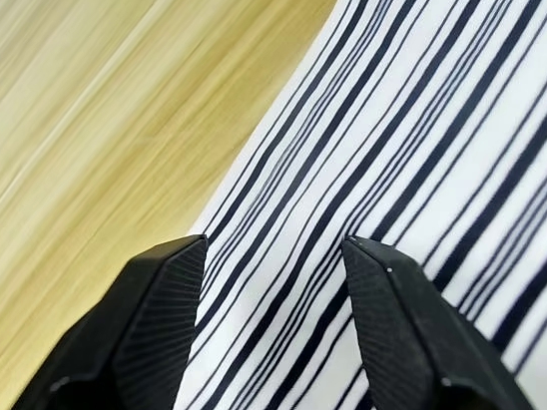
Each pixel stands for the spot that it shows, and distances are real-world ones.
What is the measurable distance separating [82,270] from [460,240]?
17.7cm

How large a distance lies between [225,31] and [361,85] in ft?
0.301

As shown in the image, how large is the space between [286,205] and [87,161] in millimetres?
145

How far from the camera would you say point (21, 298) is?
0.591ft

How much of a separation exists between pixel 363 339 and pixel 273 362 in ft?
0.135

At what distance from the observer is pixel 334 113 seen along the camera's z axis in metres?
0.123

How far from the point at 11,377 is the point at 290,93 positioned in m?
0.209

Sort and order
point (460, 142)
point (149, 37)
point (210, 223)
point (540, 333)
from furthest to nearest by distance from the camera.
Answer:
point (149, 37)
point (210, 223)
point (460, 142)
point (540, 333)

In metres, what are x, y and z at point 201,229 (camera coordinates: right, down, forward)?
(-0.032, 0.011, 0.136)

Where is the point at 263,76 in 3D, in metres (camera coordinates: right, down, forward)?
(-0.005, -0.061, 0.149)

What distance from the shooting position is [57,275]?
17.2 centimetres

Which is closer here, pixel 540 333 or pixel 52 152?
pixel 540 333

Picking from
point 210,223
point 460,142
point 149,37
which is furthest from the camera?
point 149,37

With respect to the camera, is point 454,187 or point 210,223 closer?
point 454,187

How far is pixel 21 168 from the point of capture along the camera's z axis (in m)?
0.231

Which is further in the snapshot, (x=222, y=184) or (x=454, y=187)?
(x=222, y=184)

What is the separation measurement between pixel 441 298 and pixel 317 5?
14.1 cm

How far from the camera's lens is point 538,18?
0.319 ft

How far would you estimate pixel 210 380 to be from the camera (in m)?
0.111

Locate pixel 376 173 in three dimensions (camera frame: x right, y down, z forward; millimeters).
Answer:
(37, -11, 107)

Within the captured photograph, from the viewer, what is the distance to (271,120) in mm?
138

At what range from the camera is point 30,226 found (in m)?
0.201

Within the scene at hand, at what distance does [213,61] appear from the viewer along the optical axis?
0.557 ft
